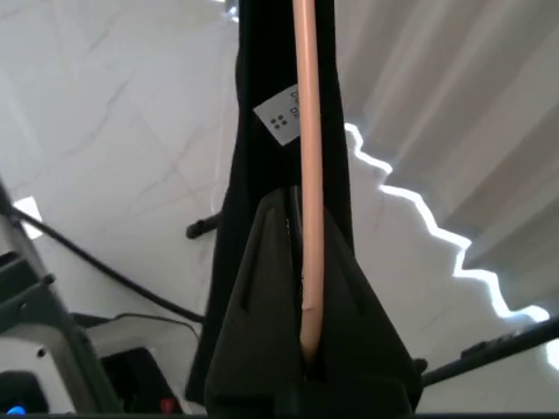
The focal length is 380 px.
Tell me the distance from the viewpoint to the spot at (533, 150). Report lengths in cm.
About 116 centimeters
How much distance separates the camera from the spot at (479, 50) in cm?
About 114 centimeters
Give me the depth of the spot at (481, 244). Report lengths in cm.
About 139 centimeters
